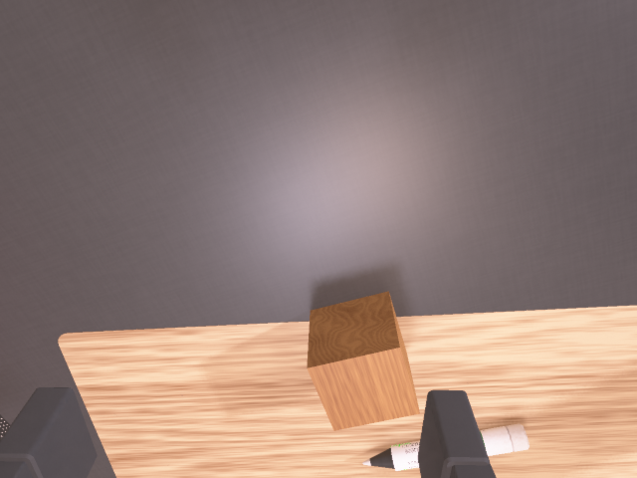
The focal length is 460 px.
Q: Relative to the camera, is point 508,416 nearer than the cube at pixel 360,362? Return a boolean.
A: false
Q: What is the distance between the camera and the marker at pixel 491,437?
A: roughly 276 mm
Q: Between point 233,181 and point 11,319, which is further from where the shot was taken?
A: point 11,319
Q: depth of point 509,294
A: roughly 240 mm
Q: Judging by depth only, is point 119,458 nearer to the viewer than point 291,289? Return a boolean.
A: false
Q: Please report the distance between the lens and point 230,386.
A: roughly 274 mm
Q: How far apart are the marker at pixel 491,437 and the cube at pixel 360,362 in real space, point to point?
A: roughly 126 mm
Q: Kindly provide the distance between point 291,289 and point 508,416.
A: roughly 158 mm
